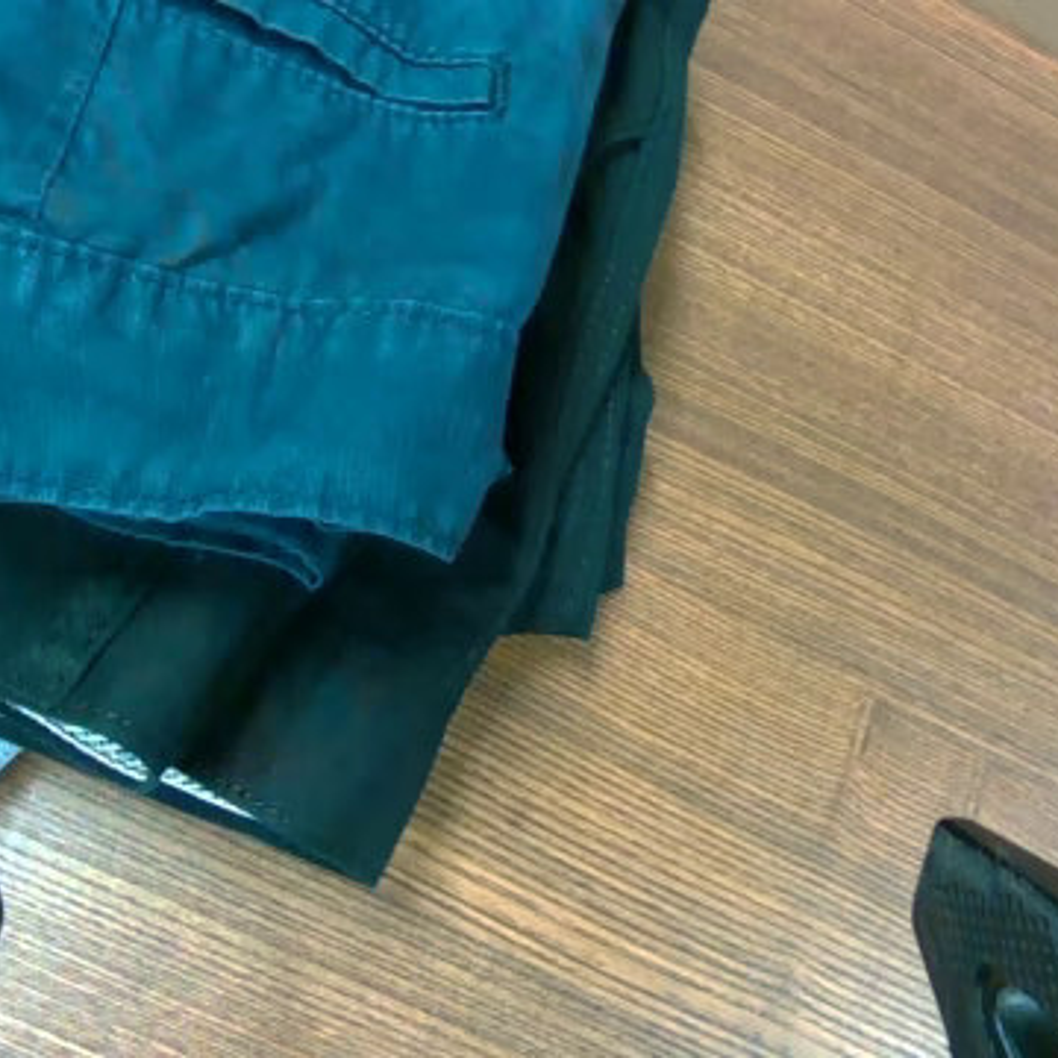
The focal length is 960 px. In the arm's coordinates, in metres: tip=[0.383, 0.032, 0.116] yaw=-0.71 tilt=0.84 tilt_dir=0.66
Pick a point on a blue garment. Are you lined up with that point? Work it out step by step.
Blue garment: at (83, 254)
Going straight down, the gripper lands at: (355, 879)
Error right in the image: about -0.053 m
Error up in the image: about 0.089 m
Image right, in the arm's axes = (cos(yaw), sin(yaw)) = (cos(-0.71), sin(-0.71)) = (0.758, -0.652)
Image up, in the arm's axes = (-sin(yaw), cos(yaw)) = (0.652, 0.758)
Move = error right * image right + error up * image up = -0.053 * (0.758, -0.652) + 0.089 * (0.652, 0.758) = (0.018, 0.102) m
New position = tip + move = (0.383, 0.032) + (0.018, 0.102) = (0.401, 0.134) m
Length of the move = sqrt(0.018^2 + 0.102^2) = 0.104 m
Lined up (within 0.02 m)? 0.104 >= 0.02, so no
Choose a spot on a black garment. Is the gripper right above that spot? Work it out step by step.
Black garment: at (265, 686)
Going straight down, the gripper lands at: (355, 879)
Error right in the image: about -0.019 m
Error up in the image: about 0.033 m
Image right, in the arm's axes = (cos(yaw), sin(yaw)) = (cos(-0.71), sin(-0.71)) = (0.758, -0.652)
Image up, in the arm's axes = (-sin(yaw), cos(yaw)) = (0.652, 0.758)
Move = error right * image right + error up * image up = -0.019 * (0.758, -0.652) + 0.033 * (0.652, 0.758) = (0.007, 0.037) m
New position = tip + move = (0.383, 0.032) + (0.007, 0.037) = (0.390, 0.069) m
Length of the move = sqrt(0.007^2 + 0.037^2) = 0.038 m
Lined up (within 0.02 m)? 0.038 >= 0.02, so no
